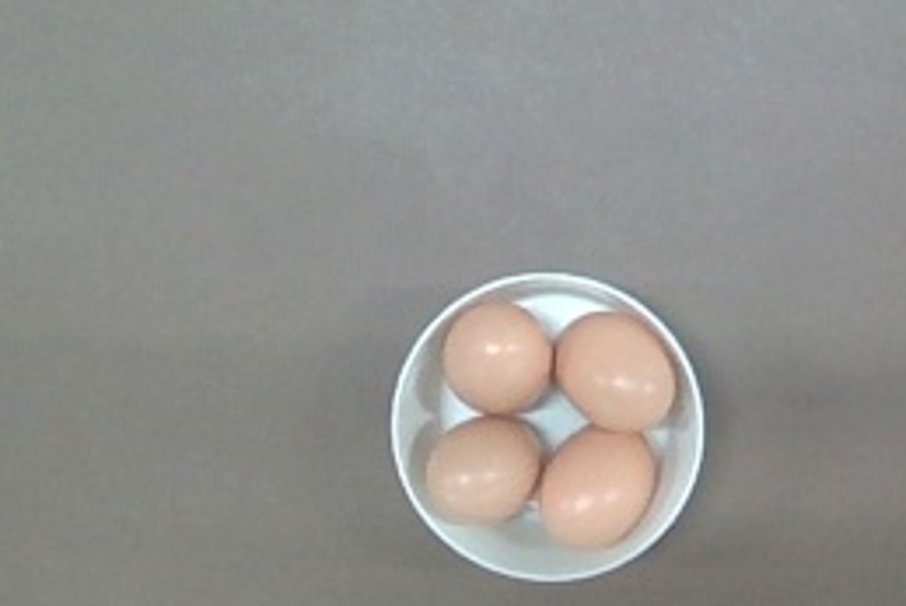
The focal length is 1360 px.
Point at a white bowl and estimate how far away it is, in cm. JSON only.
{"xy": [519, 548], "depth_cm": 53.9}
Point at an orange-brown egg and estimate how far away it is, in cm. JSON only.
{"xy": [487, 460], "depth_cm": 51.8}
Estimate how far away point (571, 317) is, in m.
0.54
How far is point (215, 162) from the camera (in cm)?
55.6
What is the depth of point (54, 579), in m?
0.57
